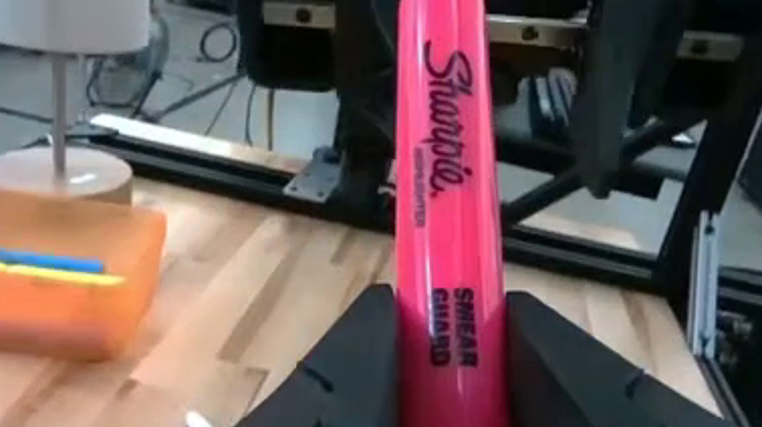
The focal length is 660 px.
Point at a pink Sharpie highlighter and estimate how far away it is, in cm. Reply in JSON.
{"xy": [446, 139], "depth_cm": 10.4}
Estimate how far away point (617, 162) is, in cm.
17.3
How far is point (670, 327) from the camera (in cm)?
65.7
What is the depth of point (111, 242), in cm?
54.6
